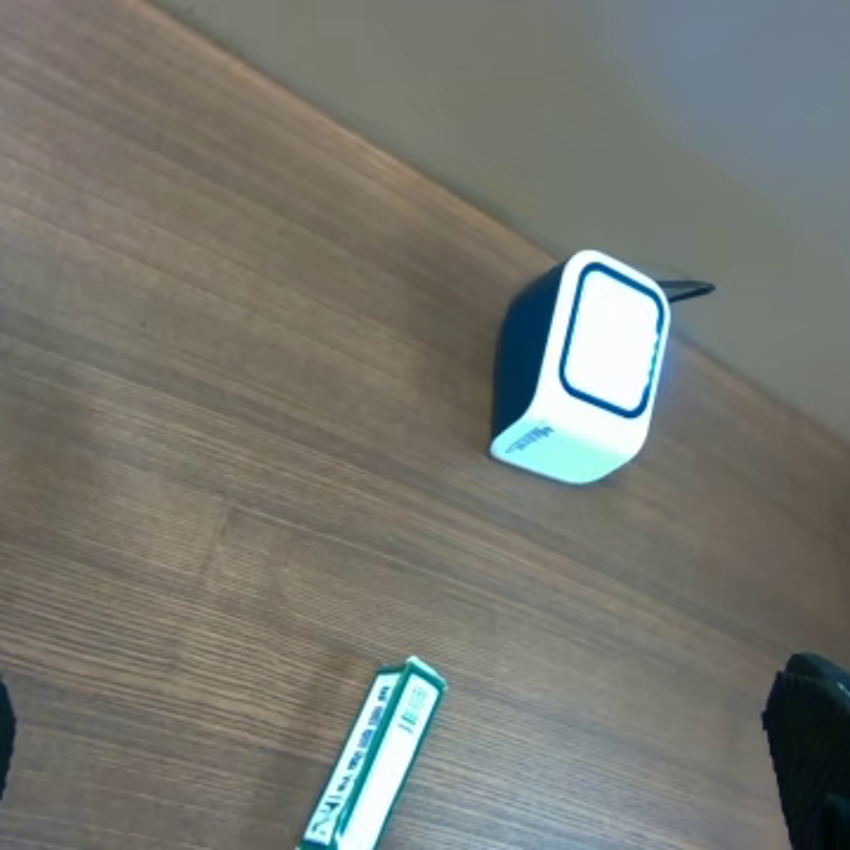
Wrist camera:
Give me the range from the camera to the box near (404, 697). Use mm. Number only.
363
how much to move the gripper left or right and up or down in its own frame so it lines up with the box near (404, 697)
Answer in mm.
6 right, then 203 down
